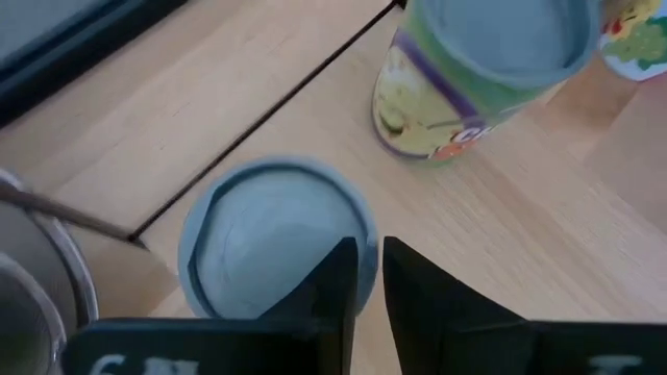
> Which object has the greater depth, the spot at (186, 77) or the spot at (171, 245)?
[a] the spot at (186, 77)
[b] the spot at (171, 245)
[a] the spot at (186, 77)
> How big is the depth gap between the spot at (136, 216) and the spot at (517, 103)?
[a] 4.0 centimeters
[b] 8.5 centimeters
[b] 8.5 centimeters
> Does the spot at (162, 183) fall at a range of less than 9 centimeters from the camera?
[a] No
[b] Yes
[a] No
> Under 5 centimeters from the camera, the spot at (552, 33)?
[a] Yes
[b] No
[b] No
> Work out how far the spot at (368, 284) is from the camera's viewpoint.
[a] 6.7 centimeters
[b] 10.9 centimeters
[c] 4.1 centimeters
[b] 10.9 centimeters
